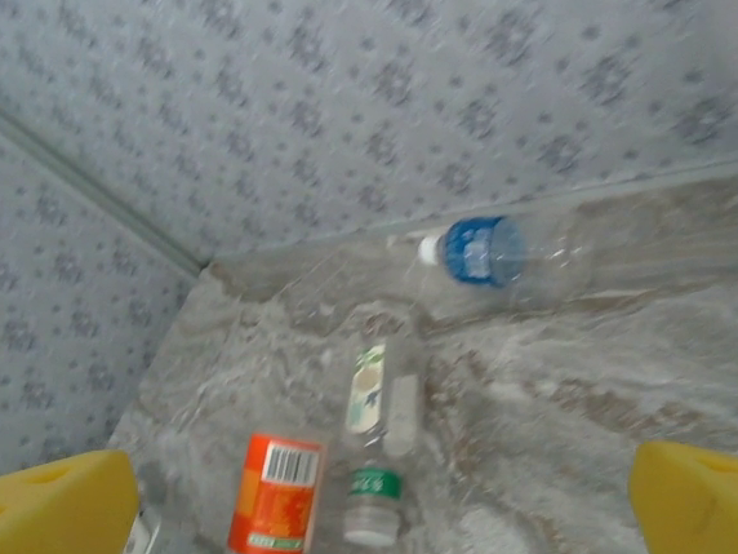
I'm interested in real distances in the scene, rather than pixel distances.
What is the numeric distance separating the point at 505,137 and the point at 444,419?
270mm

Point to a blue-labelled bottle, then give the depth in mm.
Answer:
(485, 251), 431 mm

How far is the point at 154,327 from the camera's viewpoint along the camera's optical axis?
854mm

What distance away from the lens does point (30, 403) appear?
0.702m

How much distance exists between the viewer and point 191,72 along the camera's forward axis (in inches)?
21.27

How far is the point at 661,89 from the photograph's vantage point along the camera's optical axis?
397mm

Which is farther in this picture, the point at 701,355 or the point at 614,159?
the point at 614,159

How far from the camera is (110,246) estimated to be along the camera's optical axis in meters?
0.809

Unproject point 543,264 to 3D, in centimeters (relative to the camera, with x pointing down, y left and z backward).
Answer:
(-1.2, -16.1, -46.0)

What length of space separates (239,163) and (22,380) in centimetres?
42.9

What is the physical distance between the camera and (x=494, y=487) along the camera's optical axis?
0.368m

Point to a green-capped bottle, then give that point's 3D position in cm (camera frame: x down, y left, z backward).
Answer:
(378, 415), at (10.8, -0.8, -39.3)

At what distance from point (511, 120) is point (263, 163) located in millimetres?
311

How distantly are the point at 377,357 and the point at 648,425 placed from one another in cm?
20.7

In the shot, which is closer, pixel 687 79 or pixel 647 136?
pixel 687 79

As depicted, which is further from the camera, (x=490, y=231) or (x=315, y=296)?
(x=315, y=296)

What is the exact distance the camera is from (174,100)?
1.919ft

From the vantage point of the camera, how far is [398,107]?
49.6 cm

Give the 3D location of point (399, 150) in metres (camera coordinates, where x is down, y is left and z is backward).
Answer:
(-0.136, -0.033, -0.542)
